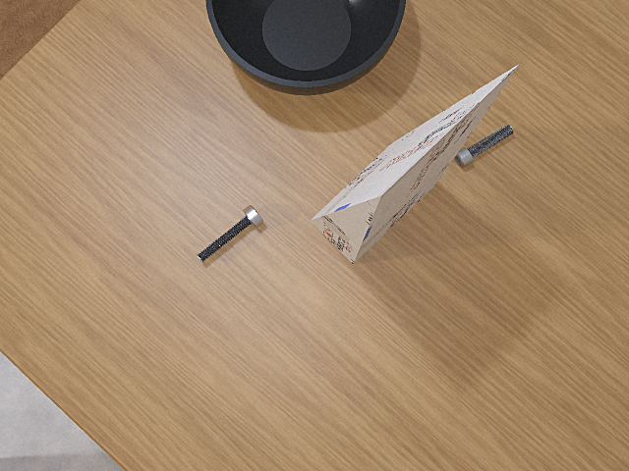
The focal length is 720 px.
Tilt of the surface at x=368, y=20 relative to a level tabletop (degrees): 44 deg
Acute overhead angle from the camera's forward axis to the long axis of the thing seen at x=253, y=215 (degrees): 50 deg
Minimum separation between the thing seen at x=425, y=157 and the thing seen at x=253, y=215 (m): 0.03 meters
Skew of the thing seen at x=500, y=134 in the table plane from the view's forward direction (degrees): 59 deg
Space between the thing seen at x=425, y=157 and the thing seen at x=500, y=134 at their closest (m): 0.02 meters
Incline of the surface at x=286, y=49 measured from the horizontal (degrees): 0 deg
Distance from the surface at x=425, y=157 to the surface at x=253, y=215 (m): 0.20 meters
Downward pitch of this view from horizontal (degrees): 80 deg
